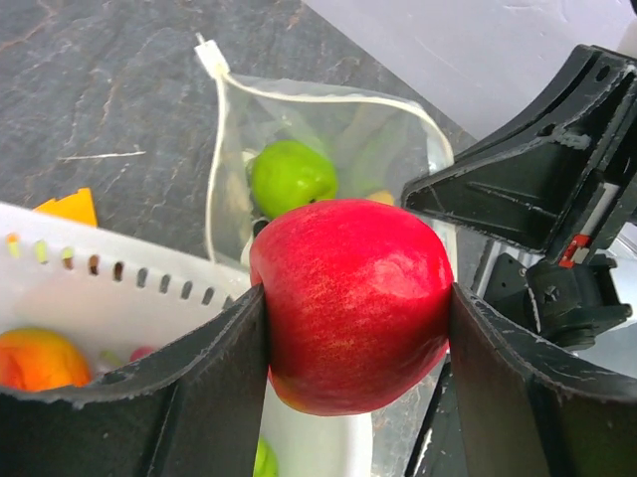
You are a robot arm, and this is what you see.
Q: Check whether the distance from the camera to pixel column 230, row 367 is below 200 millimeters.
A: Yes
Q: Give me the depth of pixel column 510, row 422. No need to be exact.
A: 66 millimeters
Q: From the camera's point of view, is pixel column 515, row 440 or pixel column 259, row 261 farther away?
A: Pixel column 259, row 261
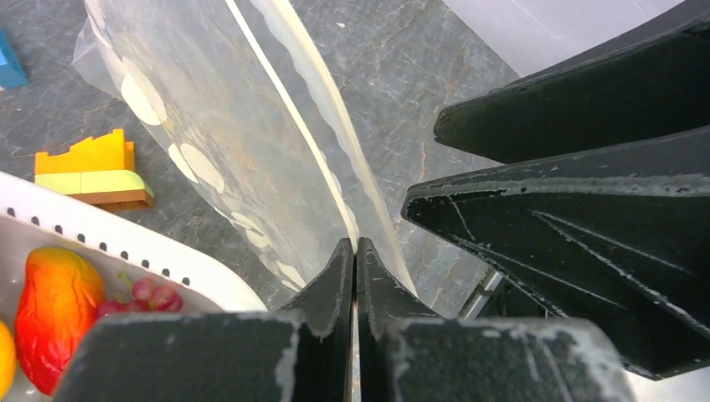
Q: Check whether the distance from the camera to pixel column 250, row 257 is below 700 millimeters.
A: Yes
Q: Give me the depth of pixel column 150, row 167. No need to be exact.
A: 346 millimeters
Q: From the camera's point of view, is pixel column 666, row 308 or pixel column 126, row 203 farther away?
A: Pixel column 126, row 203
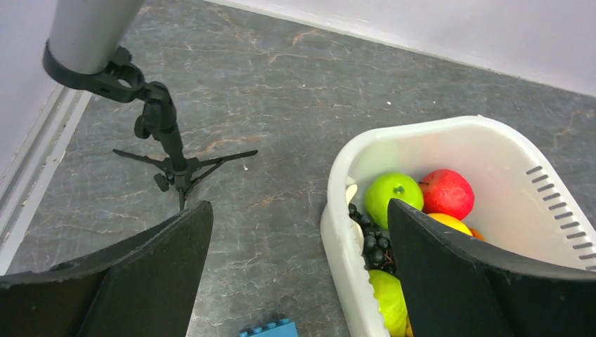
Q: Check whether the distance from the camera to pixel column 384, row 58 is below 800 millimeters.
A: Yes
Q: Give me the depth of pixel column 499, row 136. No need to be exact.
A: 373 millimeters
Q: From the camera's point of view, is pixel column 214, row 77 or pixel column 299, row 284 farther away?
A: Pixel column 214, row 77
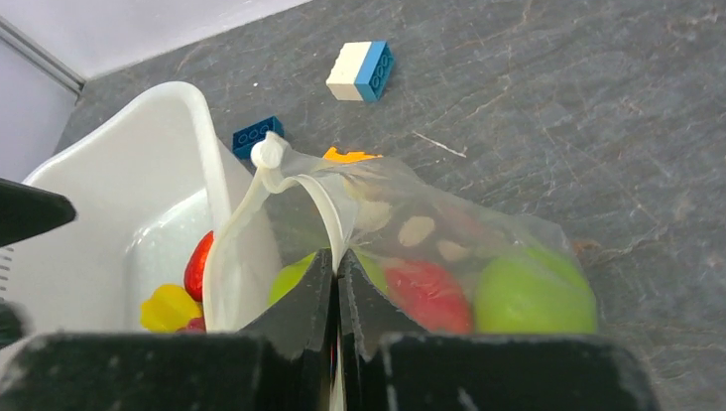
Q: Check whether the distance from the camera to pixel column 271, row 71 is below 1000 millimeters.
A: Yes
Q: Give me the depth of pixel column 522, row 15. No need to be exact.
A: 484 millimeters
Q: From the camera's point of view, is pixel column 421, row 104 or pixel column 676, row 223 farther away?
A: Pixel column 421, row 104
